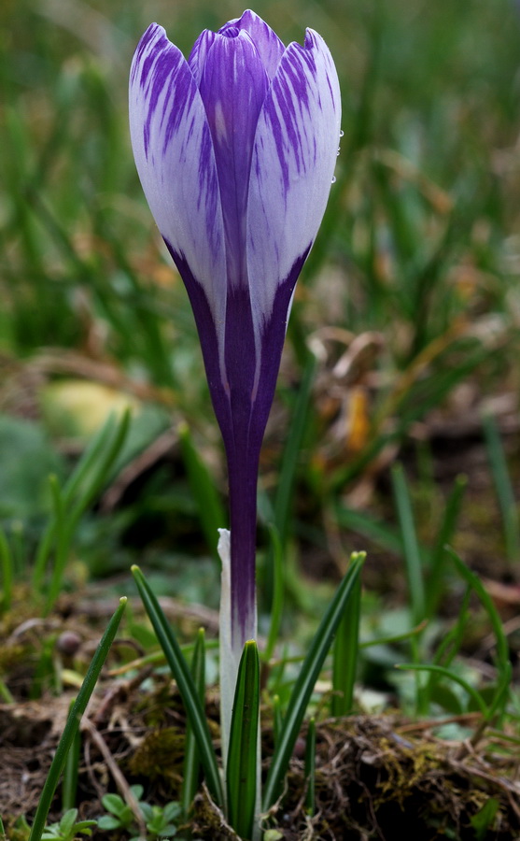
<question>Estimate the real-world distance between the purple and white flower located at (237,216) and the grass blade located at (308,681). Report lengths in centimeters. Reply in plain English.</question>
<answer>About 7.4 cm.</answer>
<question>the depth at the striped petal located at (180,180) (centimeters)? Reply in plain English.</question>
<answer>Roughly 18.8 cm from the viewpoint.</answer>
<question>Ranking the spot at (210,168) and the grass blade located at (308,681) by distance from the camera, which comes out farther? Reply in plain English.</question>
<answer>The grass blade located at (308,681) is the more distant one.</answer>
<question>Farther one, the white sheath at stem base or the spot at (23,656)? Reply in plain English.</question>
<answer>That's the spot at (23,656).</answer>
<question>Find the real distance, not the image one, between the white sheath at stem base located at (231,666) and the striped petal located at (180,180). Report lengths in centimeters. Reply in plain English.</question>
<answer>I get 7.4 cm.</answer>
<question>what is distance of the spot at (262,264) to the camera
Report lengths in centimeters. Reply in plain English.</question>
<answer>Maybe 19.4 cm.</answer>
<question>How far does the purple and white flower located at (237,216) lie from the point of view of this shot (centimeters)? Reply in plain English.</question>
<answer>19.2 cm.</answer>
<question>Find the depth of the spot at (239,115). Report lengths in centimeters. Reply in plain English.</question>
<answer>Roughly 18.7 cm from the viewpoint.</answer>
